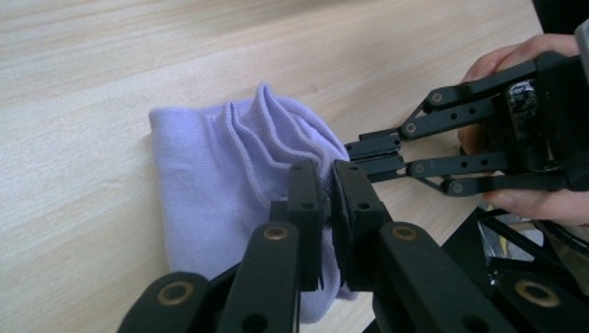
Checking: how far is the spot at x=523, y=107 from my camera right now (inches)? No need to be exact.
The depth is 5 inches.
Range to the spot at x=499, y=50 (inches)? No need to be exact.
The camera is 6 inches from the spot at x=499, y=50.
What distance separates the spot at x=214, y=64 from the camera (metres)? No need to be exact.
Its depth is about 0.16 metres.
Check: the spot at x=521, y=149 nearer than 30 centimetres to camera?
yes
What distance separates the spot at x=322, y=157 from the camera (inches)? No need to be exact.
Depth: 4 inches.
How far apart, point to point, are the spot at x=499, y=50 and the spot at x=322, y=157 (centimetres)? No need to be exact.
Just about 13 centimetres.
